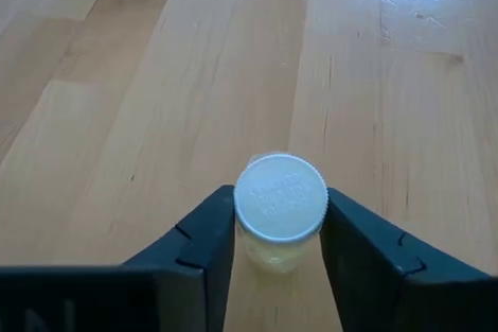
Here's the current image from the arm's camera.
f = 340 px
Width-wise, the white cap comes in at one inch.
